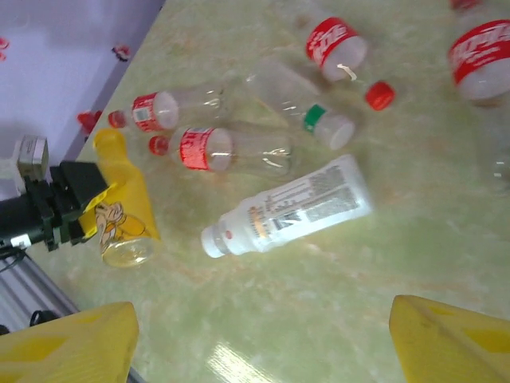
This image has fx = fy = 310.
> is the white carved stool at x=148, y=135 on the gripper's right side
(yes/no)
Not in frame.
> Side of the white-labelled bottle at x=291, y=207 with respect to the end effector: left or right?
Right.
